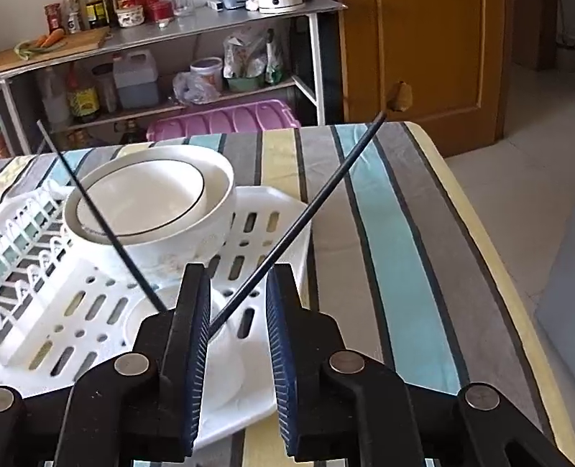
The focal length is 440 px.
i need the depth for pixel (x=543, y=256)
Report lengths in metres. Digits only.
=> 1.34
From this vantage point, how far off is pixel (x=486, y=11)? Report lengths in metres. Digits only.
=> 1.49
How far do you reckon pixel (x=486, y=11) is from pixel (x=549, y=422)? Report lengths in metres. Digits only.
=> 1.71
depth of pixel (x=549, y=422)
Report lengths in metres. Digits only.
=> 0.25
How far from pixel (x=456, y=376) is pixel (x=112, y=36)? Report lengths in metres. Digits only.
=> 1.38
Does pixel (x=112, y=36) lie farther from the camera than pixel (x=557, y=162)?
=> No
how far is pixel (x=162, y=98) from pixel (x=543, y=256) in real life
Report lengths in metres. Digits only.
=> 1.51
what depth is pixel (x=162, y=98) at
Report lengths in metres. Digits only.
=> 1.58
